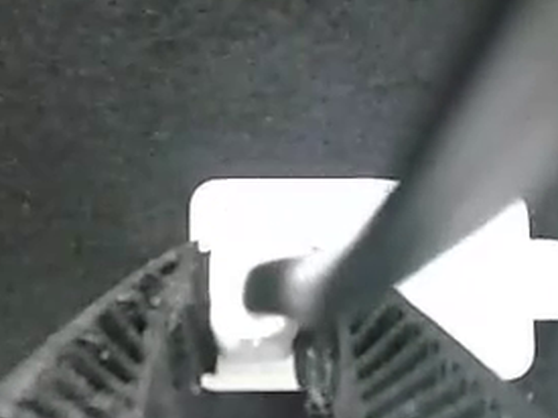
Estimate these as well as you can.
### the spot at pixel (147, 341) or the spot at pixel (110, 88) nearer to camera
spot at pixel (147, 341)

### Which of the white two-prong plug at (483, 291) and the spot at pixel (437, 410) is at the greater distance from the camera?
white two-prong plug at (483, 291)

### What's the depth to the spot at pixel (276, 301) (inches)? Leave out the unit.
4.9

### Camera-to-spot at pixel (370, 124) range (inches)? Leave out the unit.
5.7

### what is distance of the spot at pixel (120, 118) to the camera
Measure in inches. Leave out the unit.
5.6

